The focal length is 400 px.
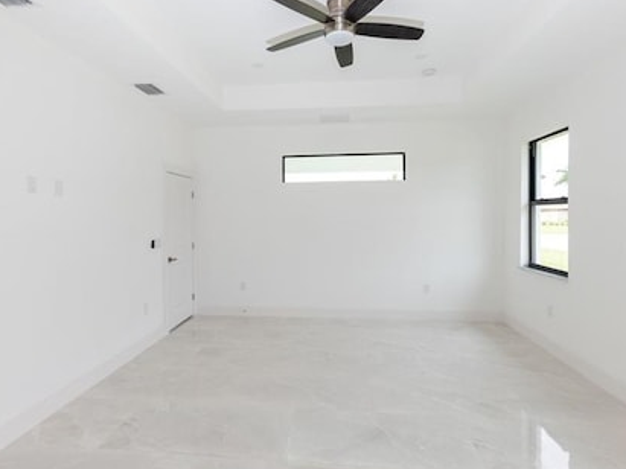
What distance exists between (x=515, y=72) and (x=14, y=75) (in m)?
3.78

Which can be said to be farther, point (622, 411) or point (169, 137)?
point (169, 137)

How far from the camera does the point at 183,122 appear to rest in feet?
16.3

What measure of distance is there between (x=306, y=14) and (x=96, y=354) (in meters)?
3.02

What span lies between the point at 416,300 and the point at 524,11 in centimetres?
350

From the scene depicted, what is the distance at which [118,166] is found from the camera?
139 inches

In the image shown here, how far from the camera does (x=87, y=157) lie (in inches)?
123

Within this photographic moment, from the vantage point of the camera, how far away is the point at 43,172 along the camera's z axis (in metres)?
2.63

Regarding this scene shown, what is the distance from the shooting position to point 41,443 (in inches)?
94.0

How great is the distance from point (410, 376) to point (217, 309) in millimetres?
2965

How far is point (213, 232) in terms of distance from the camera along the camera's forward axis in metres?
5.46

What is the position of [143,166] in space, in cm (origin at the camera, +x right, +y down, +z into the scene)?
(-173, -70, 400)

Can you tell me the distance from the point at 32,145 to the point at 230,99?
2.36 meters

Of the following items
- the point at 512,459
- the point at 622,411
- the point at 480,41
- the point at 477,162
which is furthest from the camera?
the point at 477,162

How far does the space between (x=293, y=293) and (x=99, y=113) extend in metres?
3.21

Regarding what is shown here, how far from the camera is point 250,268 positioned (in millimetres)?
5452

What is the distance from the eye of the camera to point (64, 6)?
217 centimetres

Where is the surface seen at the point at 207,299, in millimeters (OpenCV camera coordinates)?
(-1455, 874, 5510)

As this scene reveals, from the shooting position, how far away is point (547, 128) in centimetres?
400

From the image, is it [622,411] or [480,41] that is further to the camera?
[480,41]

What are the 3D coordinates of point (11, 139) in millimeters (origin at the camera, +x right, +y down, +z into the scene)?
(-1854, -587, 2367)

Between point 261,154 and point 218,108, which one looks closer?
point 218,108

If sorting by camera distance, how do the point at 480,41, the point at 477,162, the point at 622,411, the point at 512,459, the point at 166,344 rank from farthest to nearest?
the point at 477,162, the point at 166,344, the point at 480,41, the point at 622,411, the point at 512,459
